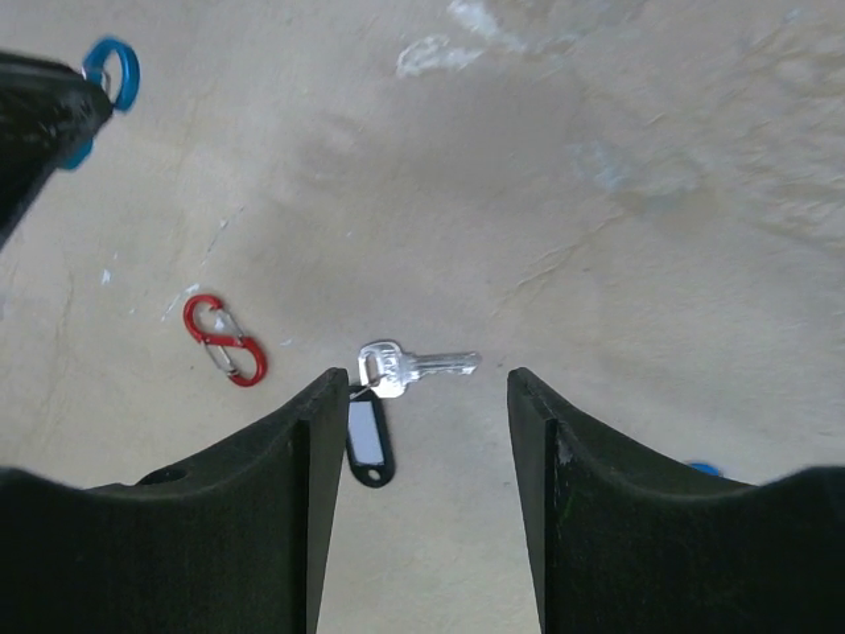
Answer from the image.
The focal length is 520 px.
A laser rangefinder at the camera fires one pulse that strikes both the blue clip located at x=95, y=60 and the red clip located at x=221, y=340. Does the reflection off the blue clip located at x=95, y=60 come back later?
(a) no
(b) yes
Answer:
a
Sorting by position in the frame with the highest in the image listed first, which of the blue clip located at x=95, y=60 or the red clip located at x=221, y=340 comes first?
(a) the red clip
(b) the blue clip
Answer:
b
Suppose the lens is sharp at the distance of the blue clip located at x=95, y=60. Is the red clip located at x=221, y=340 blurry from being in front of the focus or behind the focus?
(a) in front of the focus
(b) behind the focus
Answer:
b
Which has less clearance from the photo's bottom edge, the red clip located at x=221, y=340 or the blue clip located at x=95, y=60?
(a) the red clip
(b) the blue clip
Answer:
a
